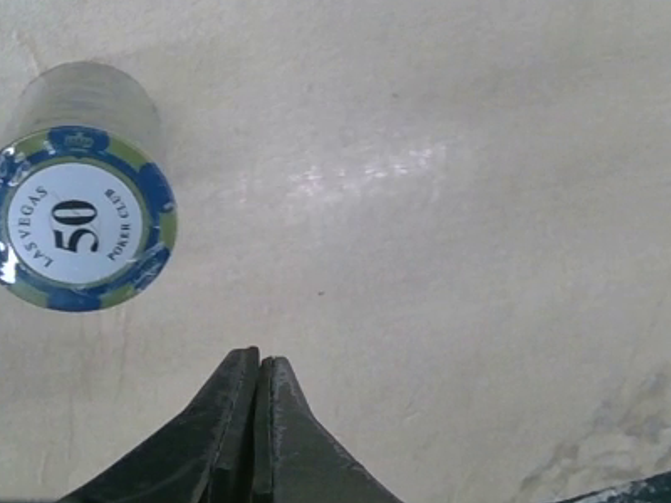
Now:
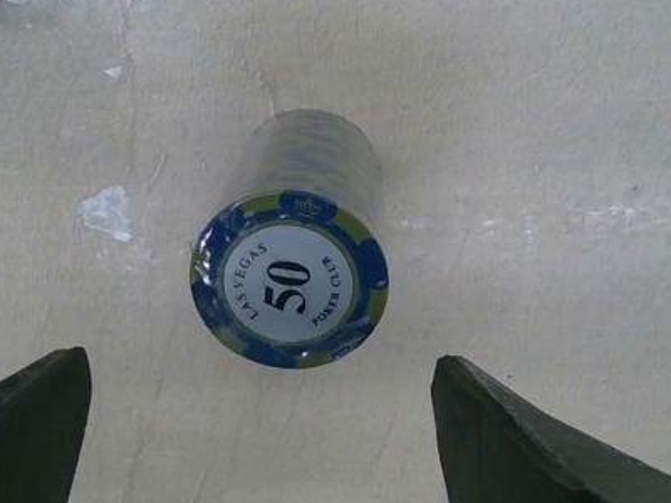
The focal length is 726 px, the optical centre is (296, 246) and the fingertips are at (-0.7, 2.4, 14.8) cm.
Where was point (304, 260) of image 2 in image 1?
[86, 196]
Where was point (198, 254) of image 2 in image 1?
out of view
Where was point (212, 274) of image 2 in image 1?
out of view
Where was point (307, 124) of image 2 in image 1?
[73, 75]
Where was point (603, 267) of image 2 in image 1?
[381, 174]
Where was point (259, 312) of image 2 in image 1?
[52, 258]
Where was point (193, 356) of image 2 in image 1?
[7, 339]
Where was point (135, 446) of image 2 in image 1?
out of view
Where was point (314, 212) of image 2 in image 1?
[86, 145]
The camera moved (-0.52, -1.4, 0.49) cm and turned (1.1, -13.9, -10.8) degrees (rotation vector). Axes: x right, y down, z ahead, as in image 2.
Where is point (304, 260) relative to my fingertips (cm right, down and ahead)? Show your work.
Match in image 1: (86, 196)
Lens distortion: small
Without the rotation = (86, 196) rotated by (-1.1, 13.9, 10.8) degrees = (278, 191)
Shift in y = 191 - 260 = -69 px
Pixels from centre = 191 - 246 = -55 px
Depth = (focal length * move down - pixels from centre * move ahead) / shift = (726 * (-1.4) - (-55) * 0.49) / (-69) = (-1016.4 - (-26.95)) / (-69) = -989.45 / (-69) = 14.3 cm
Right of the camera = (x - centre x) * depth / focal length = (304 - 296) * 14.3 / 726 = 0.2 cm
Down from the camera = (y - centre y) * depth / focal length = (260 - 246) * 14.3 / 726 = 0.3 cm
Offset = (right, down, depth) - fingertips = (0.2, 0.3, 14.3) - (-0.7, 2.4, 14.8) = (0.9, -2.1, -0.5) cm
Between the fingers? maybe
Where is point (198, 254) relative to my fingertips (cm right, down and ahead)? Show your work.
Match in image 1: out of view, so can't triangulate
Depth: about 14.4 cm
Right of the camera = (x - centre x) * depth / focal length = (198 - 296) * 14.4 / 726 = -1.9 cm
Down from the camera = (y - centre y) * depth / focal length = (254 - 246) * 14.4 / 726 = 0.2 cm
Offset = (right, down, depth) - fingertips = (-1.9, 0.2, 14.4) - (-0.7, 2.4, 14.8) = (-1.2, -2.2, -0.4) cm
Between the fingers? no
